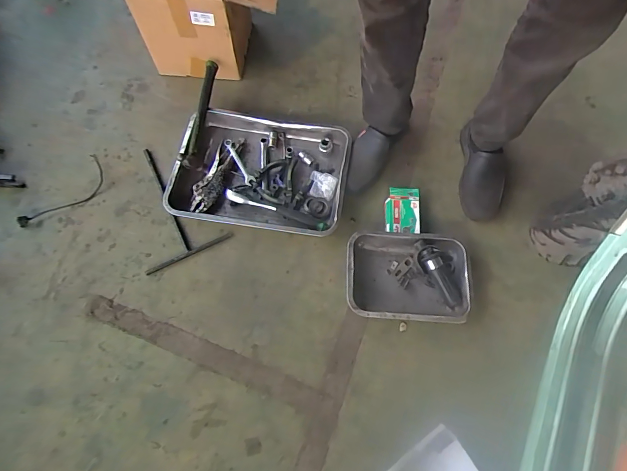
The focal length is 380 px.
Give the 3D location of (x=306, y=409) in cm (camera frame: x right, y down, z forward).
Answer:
(-1.3, 33.6, 72.8)

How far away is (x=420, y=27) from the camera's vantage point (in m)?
0.641

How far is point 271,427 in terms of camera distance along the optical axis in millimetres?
716

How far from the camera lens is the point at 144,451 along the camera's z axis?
698mm

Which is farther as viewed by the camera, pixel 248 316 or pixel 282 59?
pixel 282 59

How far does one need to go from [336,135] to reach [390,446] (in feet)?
2.254

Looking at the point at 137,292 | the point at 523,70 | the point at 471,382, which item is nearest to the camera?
the point at 523,70

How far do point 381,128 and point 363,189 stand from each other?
0.466 ft

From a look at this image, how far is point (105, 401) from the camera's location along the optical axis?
736mm

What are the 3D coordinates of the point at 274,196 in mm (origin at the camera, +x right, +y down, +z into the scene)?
(-92, -91, 881)

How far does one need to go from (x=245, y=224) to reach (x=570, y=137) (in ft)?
2.824

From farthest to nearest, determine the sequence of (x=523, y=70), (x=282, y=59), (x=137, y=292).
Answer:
1. (x=282, y=59)
2. (x=137, y=292)
3. (x=523, y=70)

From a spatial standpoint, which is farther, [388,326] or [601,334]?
[388,326]

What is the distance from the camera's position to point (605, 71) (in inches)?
41.69

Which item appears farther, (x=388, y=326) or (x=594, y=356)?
(x=388, y=326)

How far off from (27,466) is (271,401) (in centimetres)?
45.2

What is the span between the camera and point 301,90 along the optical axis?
3.304ft

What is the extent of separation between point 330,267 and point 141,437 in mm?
490

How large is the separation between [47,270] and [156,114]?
1.507ft

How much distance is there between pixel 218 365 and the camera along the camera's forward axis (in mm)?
759

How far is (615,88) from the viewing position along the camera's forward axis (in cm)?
103.8

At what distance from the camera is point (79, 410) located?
73.2 centimetres

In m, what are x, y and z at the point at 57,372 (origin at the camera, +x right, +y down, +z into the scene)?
(-0.518, 0.277, 0.760)
